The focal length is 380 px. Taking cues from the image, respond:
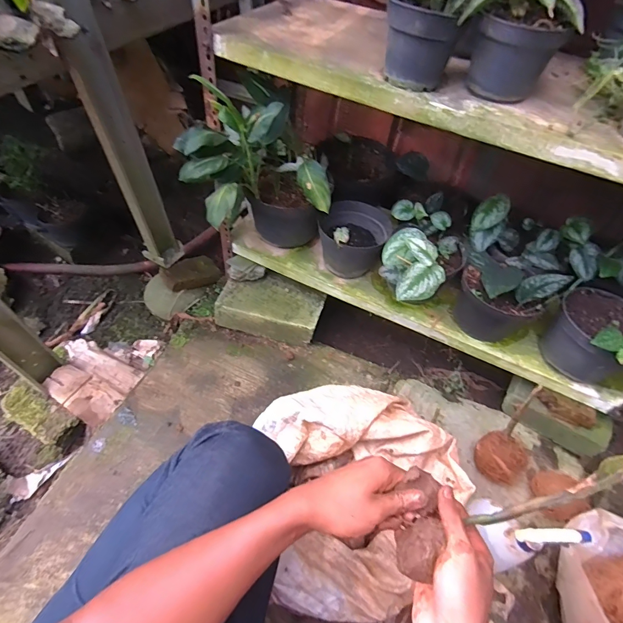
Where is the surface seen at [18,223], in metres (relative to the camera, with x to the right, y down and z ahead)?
(-0.962, -0.290, 1.244)

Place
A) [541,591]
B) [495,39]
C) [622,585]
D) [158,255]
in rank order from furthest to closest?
1. [158,255]
2. [541,591]
3. [622,585]
4. [495,39]

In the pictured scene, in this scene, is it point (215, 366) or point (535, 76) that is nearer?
point (535, 76)

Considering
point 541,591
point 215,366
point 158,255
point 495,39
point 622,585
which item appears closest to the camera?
point 495,39

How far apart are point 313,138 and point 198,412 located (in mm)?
884

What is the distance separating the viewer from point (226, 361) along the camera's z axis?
0.946 m

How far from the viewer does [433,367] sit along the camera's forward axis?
1.084m

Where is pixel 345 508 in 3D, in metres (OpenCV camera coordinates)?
(0.034, 0.199, 0.384)

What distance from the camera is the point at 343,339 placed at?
1.168m

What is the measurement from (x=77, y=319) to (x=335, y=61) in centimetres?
93.2

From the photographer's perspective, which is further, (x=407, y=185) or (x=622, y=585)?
(x=407, y=185)

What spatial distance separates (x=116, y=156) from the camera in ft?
2.781

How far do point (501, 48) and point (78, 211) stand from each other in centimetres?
124.6

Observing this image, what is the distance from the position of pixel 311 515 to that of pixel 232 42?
71.8cm

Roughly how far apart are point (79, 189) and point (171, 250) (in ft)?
1.409

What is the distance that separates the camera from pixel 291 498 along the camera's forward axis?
15.81 inches

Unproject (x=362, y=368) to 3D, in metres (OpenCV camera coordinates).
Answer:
(0.129, 0.144, 0.963)

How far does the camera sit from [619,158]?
498 mm

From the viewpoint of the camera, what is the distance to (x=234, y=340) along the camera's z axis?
3.252 ft

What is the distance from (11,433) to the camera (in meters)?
0.871

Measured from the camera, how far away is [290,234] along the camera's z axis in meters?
0.959

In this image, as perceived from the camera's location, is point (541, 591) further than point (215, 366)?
No

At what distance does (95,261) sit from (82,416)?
0.593 m
